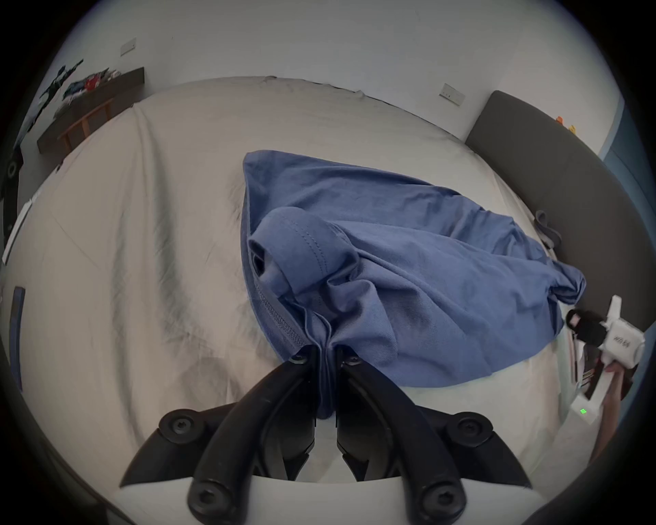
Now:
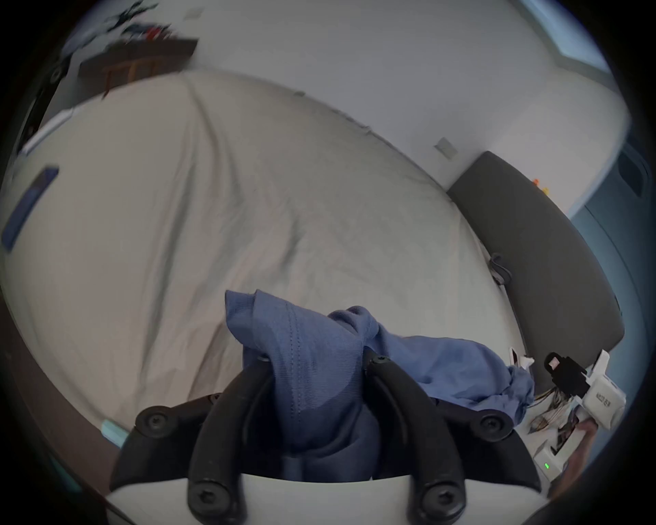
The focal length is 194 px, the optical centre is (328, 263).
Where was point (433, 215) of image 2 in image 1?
[471, 182]
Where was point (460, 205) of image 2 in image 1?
[484, 156]
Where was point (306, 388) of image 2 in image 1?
moved
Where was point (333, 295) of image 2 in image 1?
hidden
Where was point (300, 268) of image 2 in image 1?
hidden
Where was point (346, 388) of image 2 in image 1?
moved
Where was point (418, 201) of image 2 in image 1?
[450, 168]
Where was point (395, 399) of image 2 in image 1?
on the gripper
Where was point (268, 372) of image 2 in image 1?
on the gripper
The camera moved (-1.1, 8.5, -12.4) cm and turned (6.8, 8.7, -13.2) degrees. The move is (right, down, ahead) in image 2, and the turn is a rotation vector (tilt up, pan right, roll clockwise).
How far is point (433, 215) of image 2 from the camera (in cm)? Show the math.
Match in image 1: (471, 182)
Lens distortion: too large to triangulate
Depth by eye ≈ 59.4 cm
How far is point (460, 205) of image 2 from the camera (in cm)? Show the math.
Match in image 1: (484, 156)
Lens distortion: too large to triangulate
Depth by eye ≈ 114.0 cm
